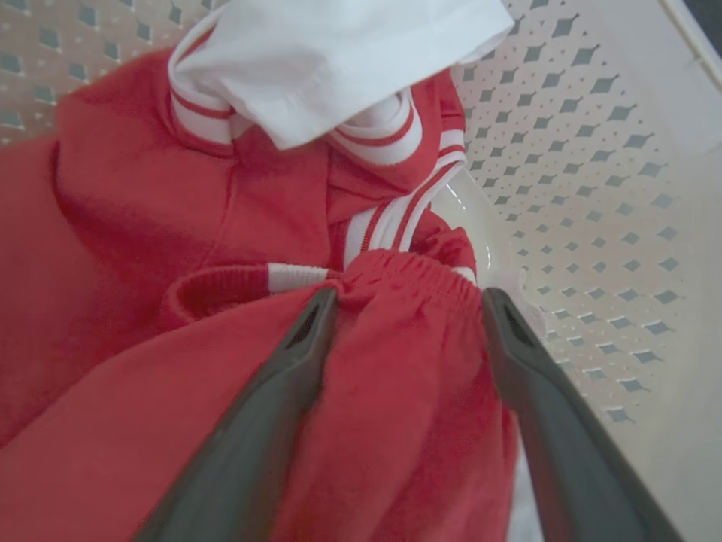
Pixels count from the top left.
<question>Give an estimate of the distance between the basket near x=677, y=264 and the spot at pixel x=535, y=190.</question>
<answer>~0.069 meters</answer>
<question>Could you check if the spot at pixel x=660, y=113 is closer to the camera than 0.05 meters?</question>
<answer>no</answer>
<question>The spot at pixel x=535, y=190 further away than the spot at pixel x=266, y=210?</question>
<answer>yes</answer>
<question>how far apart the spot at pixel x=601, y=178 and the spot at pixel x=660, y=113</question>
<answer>~0.031 meters</answer>
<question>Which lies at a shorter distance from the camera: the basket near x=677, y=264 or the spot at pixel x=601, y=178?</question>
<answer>the basket near x=677, y=264</answer>
